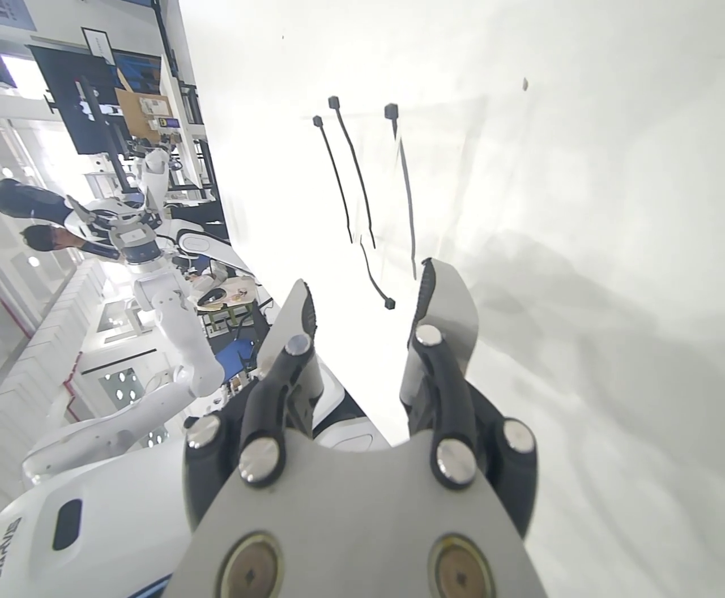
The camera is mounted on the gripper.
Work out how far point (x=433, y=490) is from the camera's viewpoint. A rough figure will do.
53 mm.

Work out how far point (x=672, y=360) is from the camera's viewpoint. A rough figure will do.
87 mm.

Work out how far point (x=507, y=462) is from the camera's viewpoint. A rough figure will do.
61 mm.

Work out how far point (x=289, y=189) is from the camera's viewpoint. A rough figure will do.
307 mm.

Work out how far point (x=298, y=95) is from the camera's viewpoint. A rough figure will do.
232 mm.

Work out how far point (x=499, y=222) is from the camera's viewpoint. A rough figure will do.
121 mm.

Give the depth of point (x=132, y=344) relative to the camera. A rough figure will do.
4411 mm.

